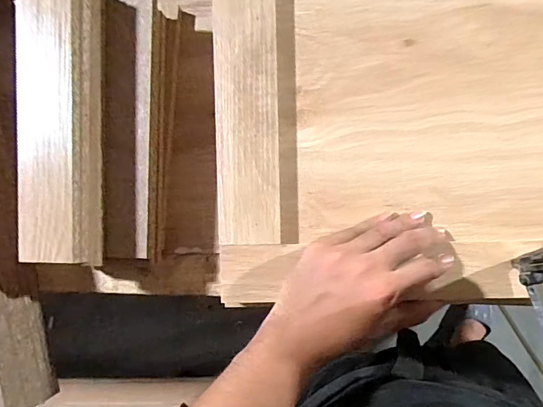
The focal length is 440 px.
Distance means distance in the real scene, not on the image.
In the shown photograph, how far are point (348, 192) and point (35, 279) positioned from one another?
16.71 inches

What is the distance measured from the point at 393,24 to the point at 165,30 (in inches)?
11.03

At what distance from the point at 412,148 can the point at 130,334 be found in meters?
1.386

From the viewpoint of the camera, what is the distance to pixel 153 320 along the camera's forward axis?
1602mm

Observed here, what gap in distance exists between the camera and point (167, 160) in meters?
0.567

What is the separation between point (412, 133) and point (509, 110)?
0.305ft

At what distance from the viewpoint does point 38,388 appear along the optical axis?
53.9cm

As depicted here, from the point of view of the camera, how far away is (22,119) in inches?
19.41

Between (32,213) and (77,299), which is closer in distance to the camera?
(32,213)

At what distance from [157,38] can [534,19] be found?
0.399 metres

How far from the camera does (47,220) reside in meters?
0.492

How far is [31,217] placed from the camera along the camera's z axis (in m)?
0.490

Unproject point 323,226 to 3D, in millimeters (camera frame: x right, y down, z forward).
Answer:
(53, 25, 418)

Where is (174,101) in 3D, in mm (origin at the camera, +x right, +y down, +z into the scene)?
(-115, -121, 581)

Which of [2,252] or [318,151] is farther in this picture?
[2,252]

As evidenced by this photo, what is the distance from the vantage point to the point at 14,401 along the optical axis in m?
0.500

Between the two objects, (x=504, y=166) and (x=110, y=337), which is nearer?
(x=504, y=166)

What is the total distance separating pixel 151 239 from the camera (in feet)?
1.734

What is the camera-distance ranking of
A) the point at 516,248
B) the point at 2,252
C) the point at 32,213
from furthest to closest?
1. the point at 2,252
2. the point at 32,213
3. the point at 516,248

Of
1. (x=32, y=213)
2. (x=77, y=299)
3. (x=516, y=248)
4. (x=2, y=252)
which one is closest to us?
(x=516, y=248)

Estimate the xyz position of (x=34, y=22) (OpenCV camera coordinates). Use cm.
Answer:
(-22.9, -17.4, 49.3)

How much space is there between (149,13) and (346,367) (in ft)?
1.517

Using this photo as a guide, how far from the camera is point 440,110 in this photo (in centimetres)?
41.0
